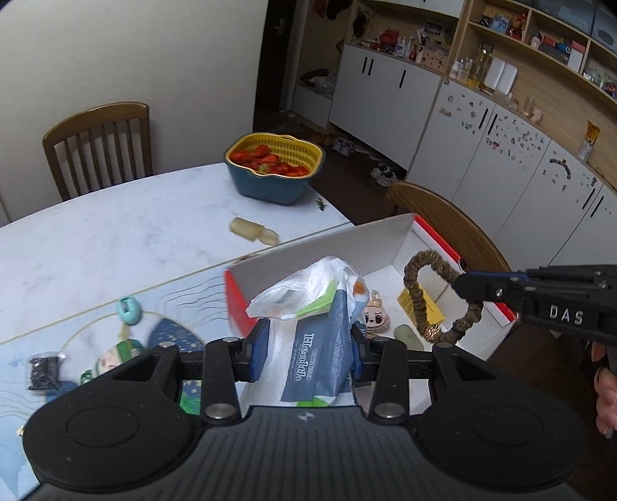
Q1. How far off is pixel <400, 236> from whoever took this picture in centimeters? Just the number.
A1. 41.8

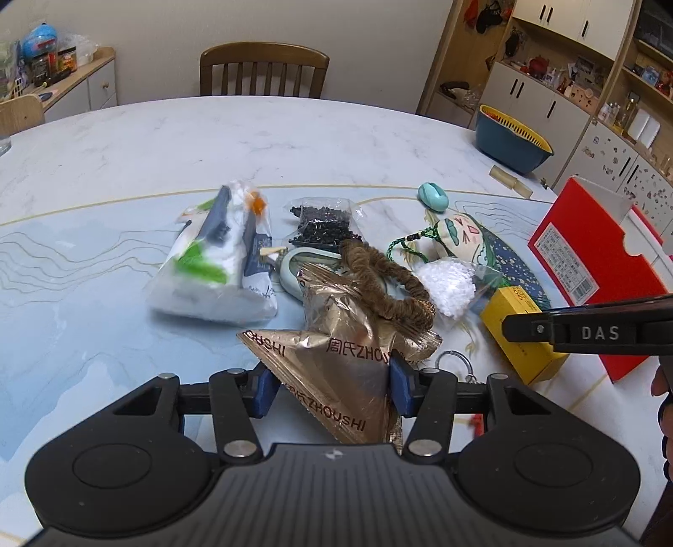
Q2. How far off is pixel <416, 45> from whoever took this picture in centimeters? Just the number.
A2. 104.0

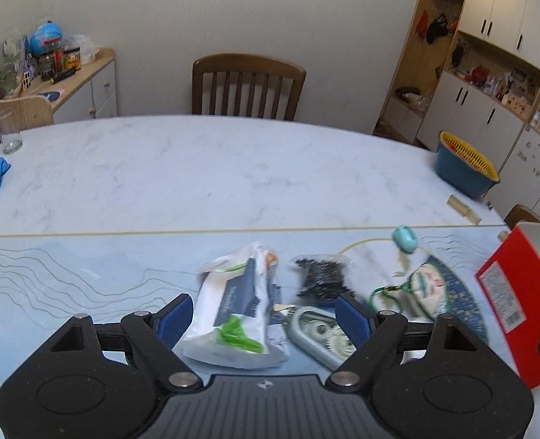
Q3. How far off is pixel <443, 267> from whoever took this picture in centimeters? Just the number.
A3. 32.9

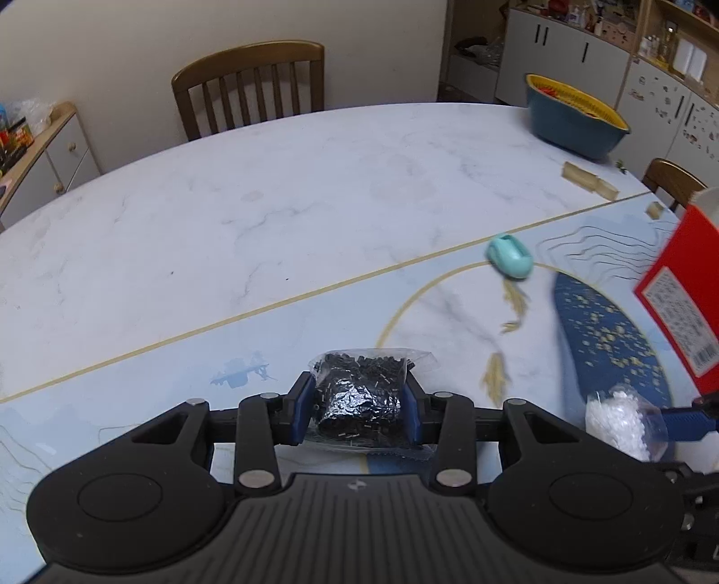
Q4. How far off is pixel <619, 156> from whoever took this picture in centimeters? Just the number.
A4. 142.5

